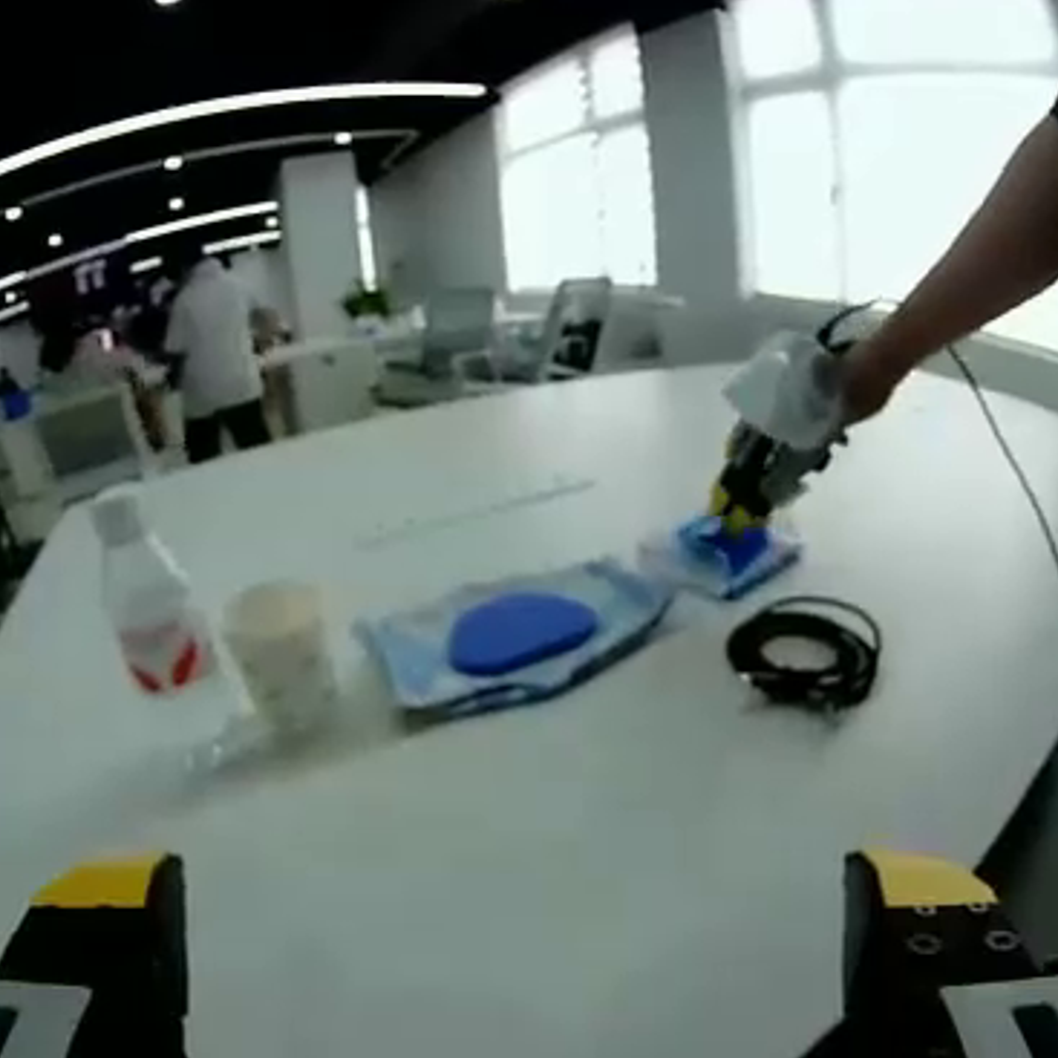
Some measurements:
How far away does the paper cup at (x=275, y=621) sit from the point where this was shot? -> 0.339 meters.
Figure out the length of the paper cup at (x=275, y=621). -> 0.096 meters.
